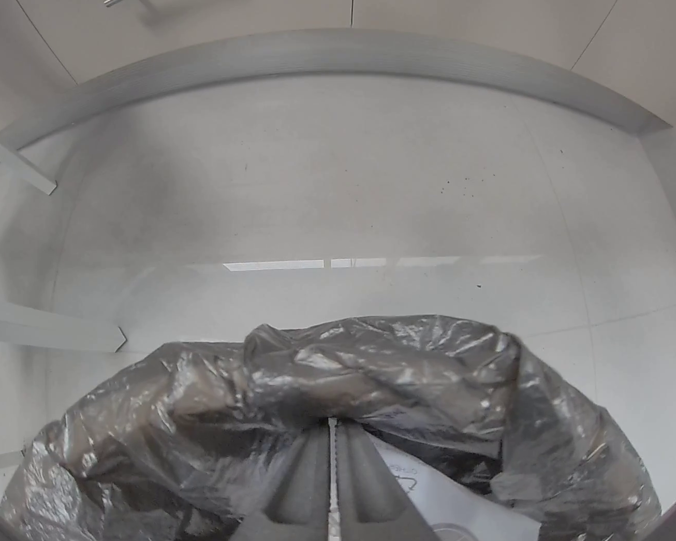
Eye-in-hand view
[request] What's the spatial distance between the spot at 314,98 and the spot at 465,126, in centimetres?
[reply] Roughly 24.7 cm in a straight line.
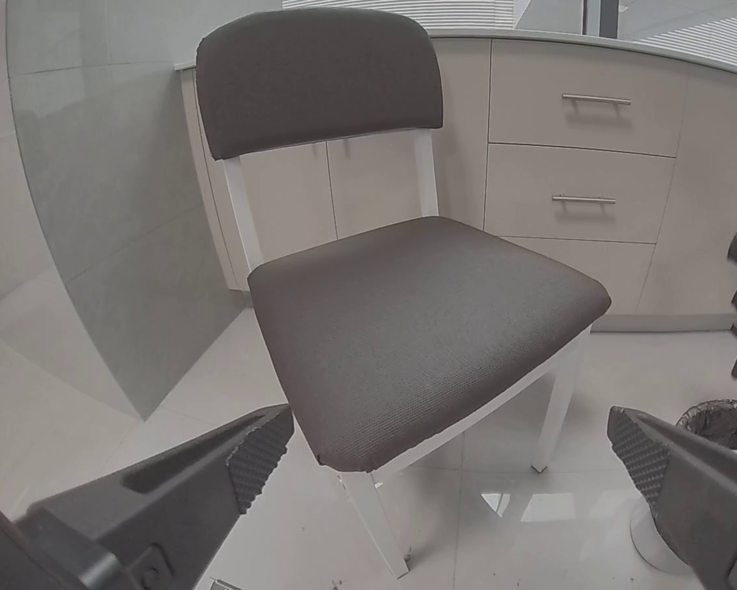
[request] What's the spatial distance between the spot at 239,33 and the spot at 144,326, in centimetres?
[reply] Roughly 72.5 cm in a straight line.
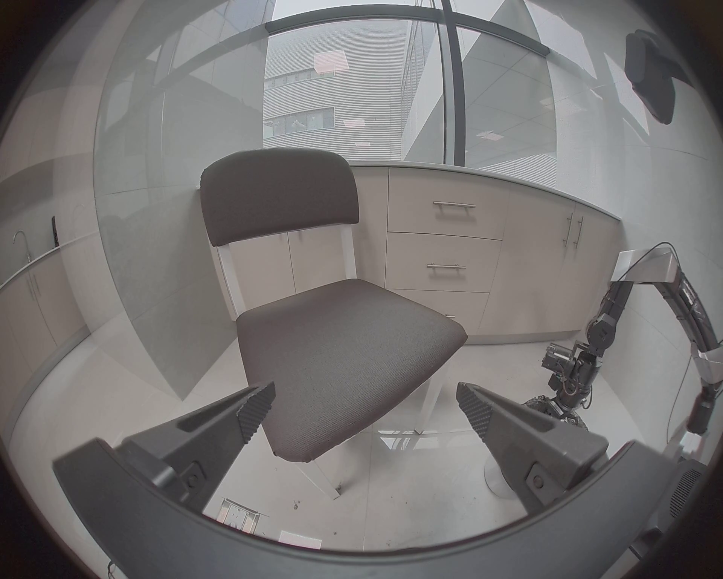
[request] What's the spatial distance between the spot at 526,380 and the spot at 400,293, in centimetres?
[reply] Roughly 72.5 cm in a straight line.
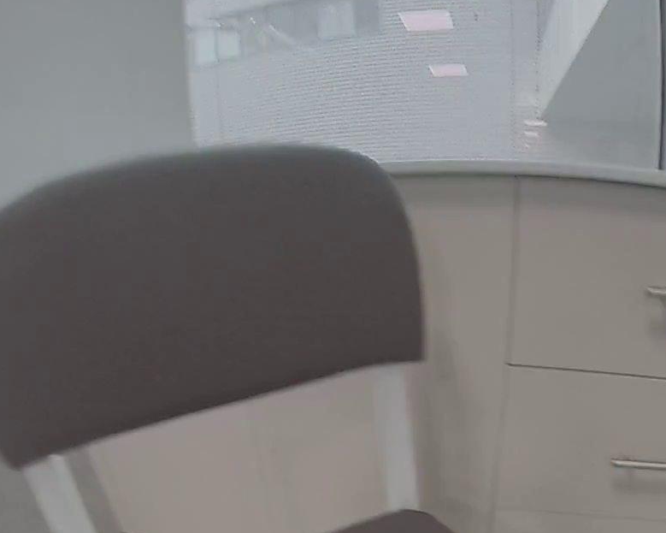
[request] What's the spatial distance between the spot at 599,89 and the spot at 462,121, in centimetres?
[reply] Roughly 31.4 cm in a straight line.
